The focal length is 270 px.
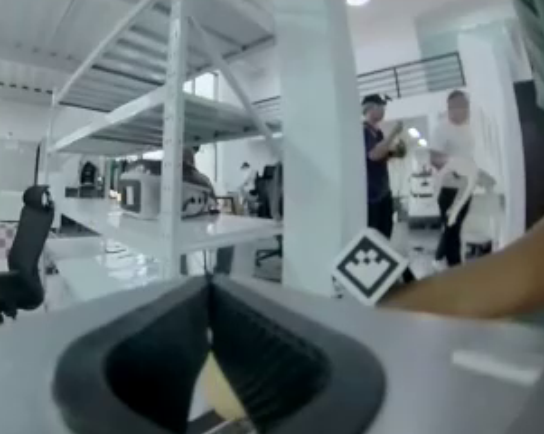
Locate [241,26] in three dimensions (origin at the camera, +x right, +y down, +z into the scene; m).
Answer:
(-0.098, -0.837, 1.019)

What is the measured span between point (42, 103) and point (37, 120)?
0.348 metres

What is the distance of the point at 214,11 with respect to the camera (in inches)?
34.84

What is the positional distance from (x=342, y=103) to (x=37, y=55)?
394.3 centimetres

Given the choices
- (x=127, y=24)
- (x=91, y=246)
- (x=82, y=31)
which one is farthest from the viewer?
(x=82, y=31)

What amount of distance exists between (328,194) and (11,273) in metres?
1.703

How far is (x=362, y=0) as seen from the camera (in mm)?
5014

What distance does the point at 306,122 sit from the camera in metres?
0.926

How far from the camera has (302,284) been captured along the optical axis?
39.09 inches

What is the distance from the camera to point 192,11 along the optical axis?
33.93 inches

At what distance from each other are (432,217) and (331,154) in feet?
16.236

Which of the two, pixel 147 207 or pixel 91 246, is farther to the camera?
pixel 91 246

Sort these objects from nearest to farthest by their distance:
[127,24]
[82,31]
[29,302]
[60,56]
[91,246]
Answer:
[127,24] < [29,302] < [91,246] < [82,31] < [60,56]

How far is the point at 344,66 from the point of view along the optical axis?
3.028ft

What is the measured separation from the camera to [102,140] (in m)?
1.316

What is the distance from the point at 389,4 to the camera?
5.321m

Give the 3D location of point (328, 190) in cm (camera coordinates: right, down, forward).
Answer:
(18.2, -8.1, 91.1)

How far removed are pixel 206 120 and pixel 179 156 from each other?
1.414 ft

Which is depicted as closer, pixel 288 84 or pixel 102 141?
pixel 288 84

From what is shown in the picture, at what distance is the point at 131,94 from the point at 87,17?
1408 millimetres

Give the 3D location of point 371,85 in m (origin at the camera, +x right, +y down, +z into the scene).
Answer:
(2.482, -2.935, 6.051)

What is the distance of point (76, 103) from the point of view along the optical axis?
1793mm

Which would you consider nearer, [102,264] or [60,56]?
[102,264]
